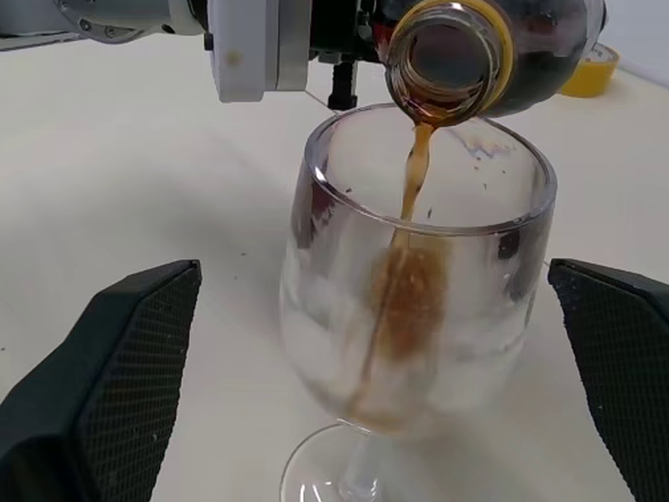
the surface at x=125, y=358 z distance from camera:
2.7 in
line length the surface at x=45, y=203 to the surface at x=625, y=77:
24.5 in
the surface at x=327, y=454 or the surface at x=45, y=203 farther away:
the surface at x=45, y=203
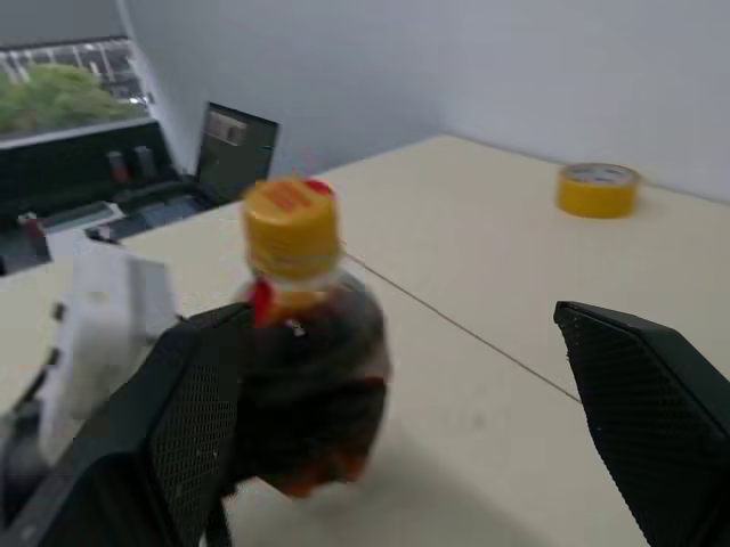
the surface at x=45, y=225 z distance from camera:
34.2 in
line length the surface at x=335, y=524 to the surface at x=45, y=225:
35.8 in
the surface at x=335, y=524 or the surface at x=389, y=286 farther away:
the surface at x=389, y=286
